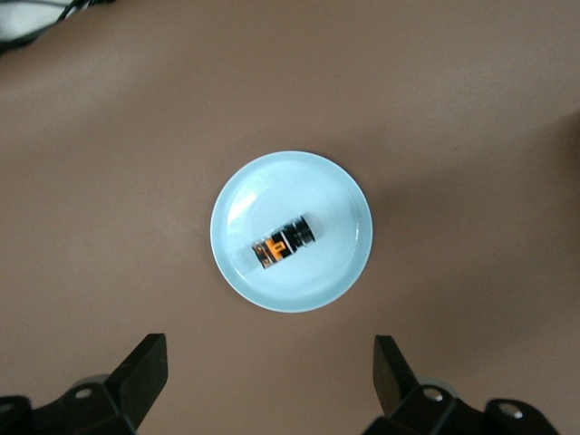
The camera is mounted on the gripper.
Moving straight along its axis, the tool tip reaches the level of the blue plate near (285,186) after 0.25 metres.
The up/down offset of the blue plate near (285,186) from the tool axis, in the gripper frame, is 0.08 metres up.
